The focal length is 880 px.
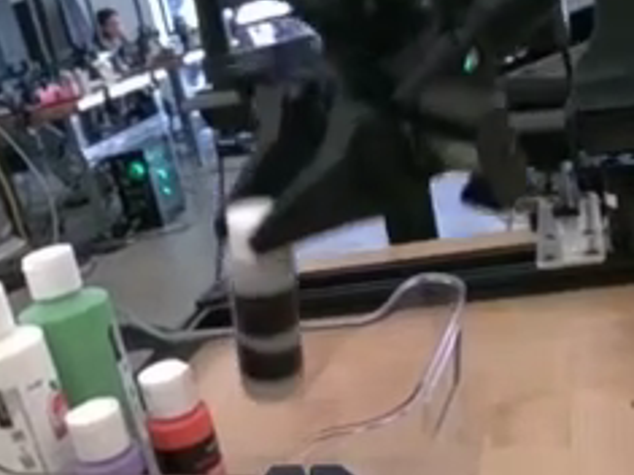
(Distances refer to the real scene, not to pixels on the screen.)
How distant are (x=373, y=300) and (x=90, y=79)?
444.0cm

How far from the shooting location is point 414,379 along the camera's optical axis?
60.7cm

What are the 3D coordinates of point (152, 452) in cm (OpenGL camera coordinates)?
(-8.4, -10.8, -42.8)

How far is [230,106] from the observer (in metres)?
1.33

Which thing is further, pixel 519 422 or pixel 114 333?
pixel 519 422

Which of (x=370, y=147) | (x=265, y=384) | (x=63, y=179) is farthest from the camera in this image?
(x=63, y=179)

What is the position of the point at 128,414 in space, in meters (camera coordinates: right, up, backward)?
(-0.101, -0.094, -0.450)

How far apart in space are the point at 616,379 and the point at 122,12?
4944mm

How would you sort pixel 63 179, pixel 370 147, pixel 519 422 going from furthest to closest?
pixel 63 179
pixel 519 422
pixel 370 147

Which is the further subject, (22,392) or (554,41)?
(554,41)

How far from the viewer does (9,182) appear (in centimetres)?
444.5

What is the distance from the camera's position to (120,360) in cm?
45.5

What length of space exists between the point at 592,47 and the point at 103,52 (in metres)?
4.64

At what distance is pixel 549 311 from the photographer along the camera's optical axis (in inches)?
26.40

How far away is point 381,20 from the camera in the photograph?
0.40 m

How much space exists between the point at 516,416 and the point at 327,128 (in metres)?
0.23

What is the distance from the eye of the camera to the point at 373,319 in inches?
28.36

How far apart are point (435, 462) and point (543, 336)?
0.566 feet

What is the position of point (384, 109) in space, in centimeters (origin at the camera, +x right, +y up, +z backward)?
(2.7, 5.4, -39.1)

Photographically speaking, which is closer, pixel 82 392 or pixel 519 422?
pixel 82 392

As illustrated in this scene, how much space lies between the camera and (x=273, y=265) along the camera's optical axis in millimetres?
412

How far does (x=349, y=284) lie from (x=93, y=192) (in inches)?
162.16

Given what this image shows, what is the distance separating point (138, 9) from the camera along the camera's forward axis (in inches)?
198.04
